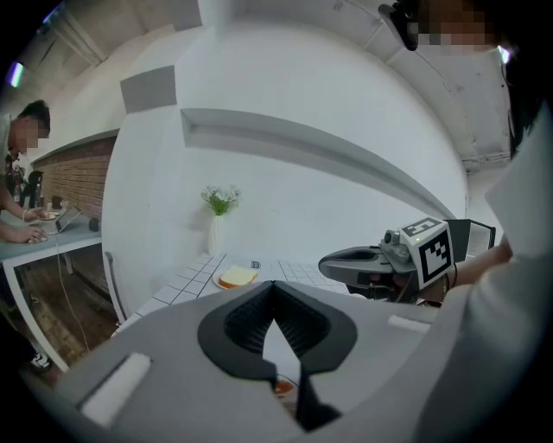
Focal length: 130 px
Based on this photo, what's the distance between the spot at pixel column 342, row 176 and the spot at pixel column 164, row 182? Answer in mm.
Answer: 1031 millimetres.
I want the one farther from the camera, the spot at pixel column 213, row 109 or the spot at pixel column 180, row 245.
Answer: The spot at pixel column 180, row 245.
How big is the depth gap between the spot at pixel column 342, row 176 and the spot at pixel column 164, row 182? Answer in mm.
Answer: 264 millimetres.
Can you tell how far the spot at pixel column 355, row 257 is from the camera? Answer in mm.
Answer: 203 millimetres.
